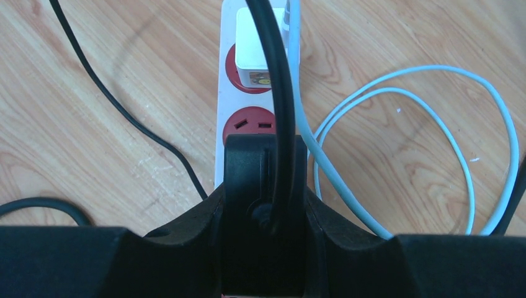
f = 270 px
Input: Would a student be correct in claiming the camera is closer to the unoccupied red socket located at (x=250, y=123) than to the black moulded plug located at (x=249, y=167)?
Output: no
Input: First claim: the black moulded plug located at (x=249, y=167) is nearer the camera than the unoccupied red socket located at (x=250, y=123). Second claim: the unoccupied red socket located at (x=250, y=123) is nearer the camera than the black moulded plug located at (x=249, y=167). Which is true, the second claim or the first claim?
Output: the first claim
